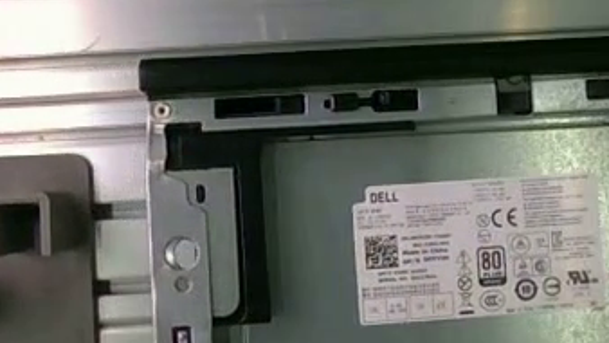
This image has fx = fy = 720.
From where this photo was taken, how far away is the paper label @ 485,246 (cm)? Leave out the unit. 22.1
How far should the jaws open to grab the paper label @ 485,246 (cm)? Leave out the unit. 4.2
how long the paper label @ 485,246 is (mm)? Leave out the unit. 77
